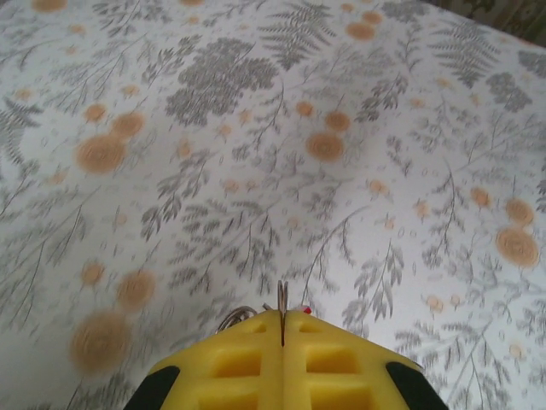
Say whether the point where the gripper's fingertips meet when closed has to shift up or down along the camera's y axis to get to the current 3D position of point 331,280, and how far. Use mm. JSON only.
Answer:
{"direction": "down", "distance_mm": 27}

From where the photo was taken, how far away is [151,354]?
0.236 metres

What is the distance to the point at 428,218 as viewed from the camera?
1.024ft

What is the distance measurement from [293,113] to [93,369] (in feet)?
0.963

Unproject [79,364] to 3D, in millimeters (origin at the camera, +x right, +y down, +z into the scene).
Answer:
(-136, 110, 228)

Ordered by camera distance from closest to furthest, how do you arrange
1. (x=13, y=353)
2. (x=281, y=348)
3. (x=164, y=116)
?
(x=281, y=348)
(x=13, y=353)
(x=164, y=116)

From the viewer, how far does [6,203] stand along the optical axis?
0.283 meters

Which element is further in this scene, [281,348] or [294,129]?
[294,129]

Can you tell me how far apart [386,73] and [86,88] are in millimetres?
349

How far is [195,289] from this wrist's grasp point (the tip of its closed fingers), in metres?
0.182

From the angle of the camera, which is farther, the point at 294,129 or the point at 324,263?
the point at 294,129

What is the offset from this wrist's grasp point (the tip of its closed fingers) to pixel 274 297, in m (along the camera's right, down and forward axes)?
(-0.003, 0.038, 0.169)

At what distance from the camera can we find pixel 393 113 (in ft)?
1.241

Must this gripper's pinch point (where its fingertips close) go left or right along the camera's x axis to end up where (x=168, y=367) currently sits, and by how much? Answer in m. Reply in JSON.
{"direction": "left", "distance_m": 0.023}

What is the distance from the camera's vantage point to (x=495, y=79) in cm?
42.5

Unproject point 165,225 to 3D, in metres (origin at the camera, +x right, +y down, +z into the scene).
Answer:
(-0.095, 0.018, 0.286)

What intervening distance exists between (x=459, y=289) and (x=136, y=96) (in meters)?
0.368

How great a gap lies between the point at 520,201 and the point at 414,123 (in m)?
0.133

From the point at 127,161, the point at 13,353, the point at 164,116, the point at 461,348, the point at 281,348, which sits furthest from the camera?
the point at 164,116

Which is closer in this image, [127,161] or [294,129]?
[127,161]

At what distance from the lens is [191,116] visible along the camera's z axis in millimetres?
350

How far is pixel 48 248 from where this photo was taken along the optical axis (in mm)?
267

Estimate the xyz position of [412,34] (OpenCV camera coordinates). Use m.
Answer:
(0.191, -0.238, 0.459)

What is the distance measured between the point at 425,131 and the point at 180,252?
11.36 inches

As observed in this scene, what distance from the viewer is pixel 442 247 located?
29.8 centimetres

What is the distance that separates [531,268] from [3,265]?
443mm

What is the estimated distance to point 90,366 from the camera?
0.229 metres
